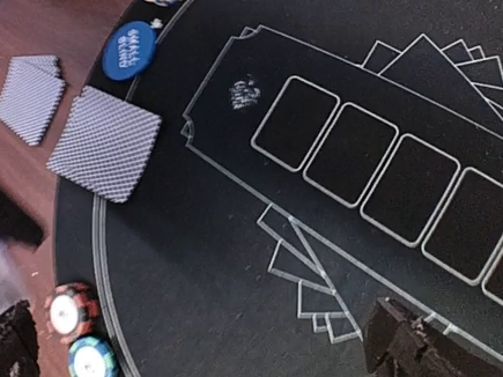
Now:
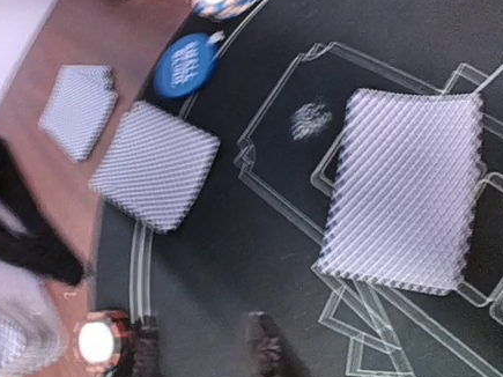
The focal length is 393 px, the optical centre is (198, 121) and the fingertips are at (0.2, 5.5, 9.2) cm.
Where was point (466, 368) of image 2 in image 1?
[404, 302]
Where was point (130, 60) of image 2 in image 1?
[76, 49]
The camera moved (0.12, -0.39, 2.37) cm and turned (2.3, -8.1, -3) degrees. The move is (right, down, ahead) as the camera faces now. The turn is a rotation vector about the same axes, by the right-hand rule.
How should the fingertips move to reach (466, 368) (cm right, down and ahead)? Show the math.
Same point in image 1: (404, 302)
Lens distortion: too large to triangulate
Depth ≈ 11.1 cm
Right of the camera ≈ 10.8 cm
Down from the camera ≈ 10.0 cm
Offset = (right, down, depth) − fingertips = (10.8, 10.0, 11.1) − (0.2, 5.5, 9.2) = (10.6, 4.5, 1.9) cm
Between the fingers? no
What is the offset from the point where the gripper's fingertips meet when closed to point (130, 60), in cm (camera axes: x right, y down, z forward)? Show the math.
Same point in image 1: (76, 49)
Lens distortion: too large to triangulate
Depth ≈ 32.4 cm
Right of the camera ≈ -5.8 cm
Down from the camera ≈ -5.1 cm
Offset = (right, down, depth) − fingertips = (-5.8, -5.1, 32.4) − (0.2, 5.5, 9.2) = (-6.0, -10.6, 23.2) cm
Between the fingers? no
